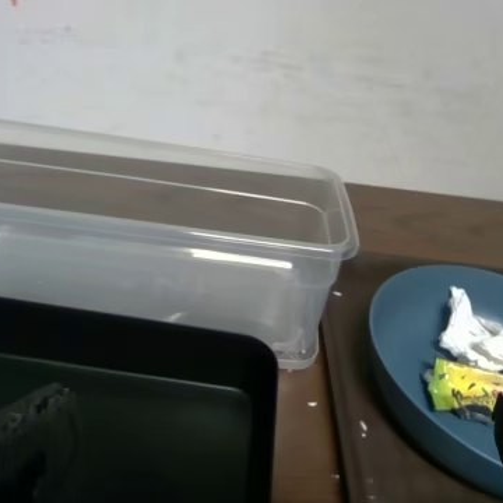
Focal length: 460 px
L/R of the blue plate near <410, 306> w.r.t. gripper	right
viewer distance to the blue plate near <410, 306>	36.7 cm
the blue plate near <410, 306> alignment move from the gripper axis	10.0 cm right and 12.9 cm down
